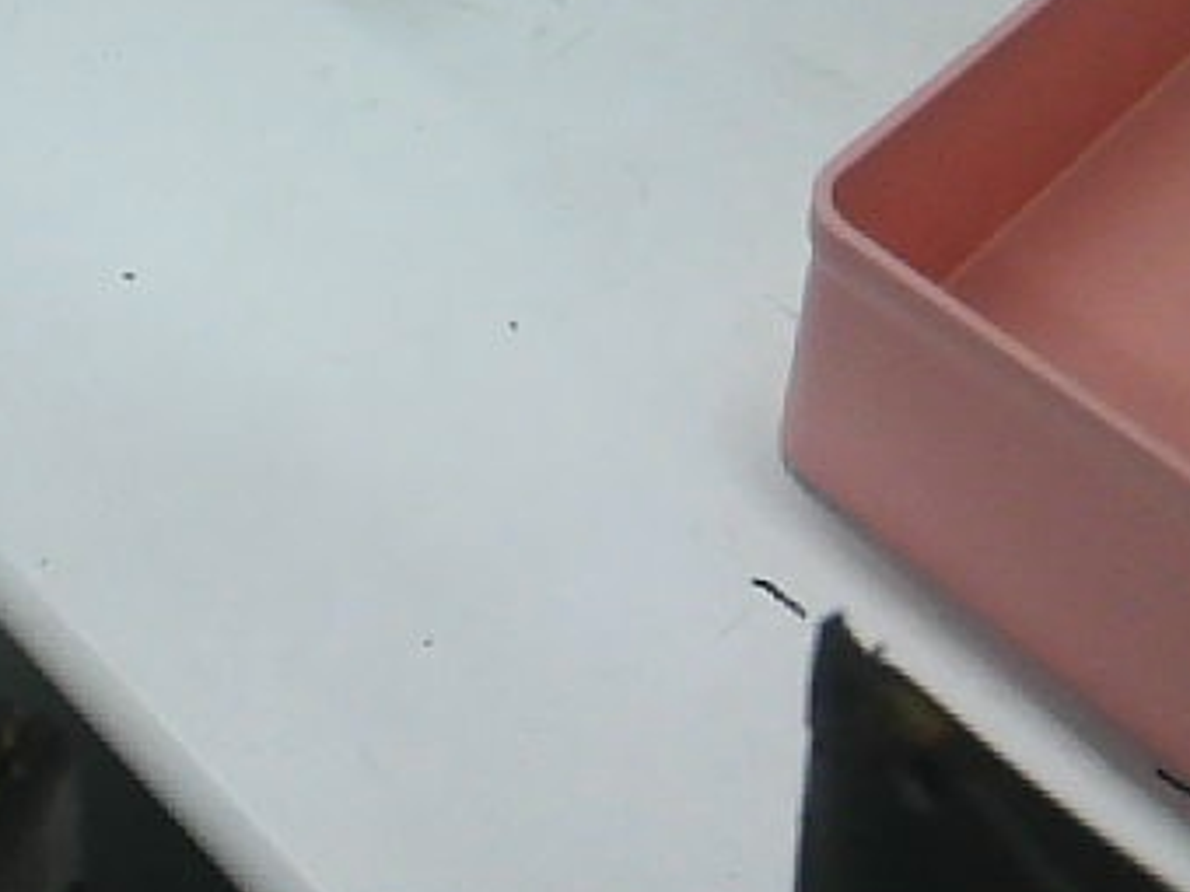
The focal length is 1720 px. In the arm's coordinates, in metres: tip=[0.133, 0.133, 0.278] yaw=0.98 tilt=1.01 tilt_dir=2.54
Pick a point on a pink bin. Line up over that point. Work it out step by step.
Pink bin: at (1163, 344)
Where the gripper would land: below the picture
Error right in the picture ≈ 0.202 m
Error up in the picture ≈ 0.229 m
Picture right, in the arm's axes = (cos(yaw), sin(yaw)) = (cos(0.98), sin(0.98)) = (0.557, 0.830)
Picture up, in the arm's axes = (-sin(yaw), cos(yaw)) = (-0.830, 0.557)
Move = error right × picture right + error up × picture up = 0.202 × (0.557, 0.830) + 0.229 × (-0.830, 0.557) = (-0.078, 0.295) m
New position = tip + move = (0.133, 0.133) + (-0.078, 0.295) = (0.055, 0.428) m
Distance to move = √((-0.078)² + 0.295²) = 0.305 m
Lined up already (within 0.02 m)? 0.305 ≥ 0.02, so no
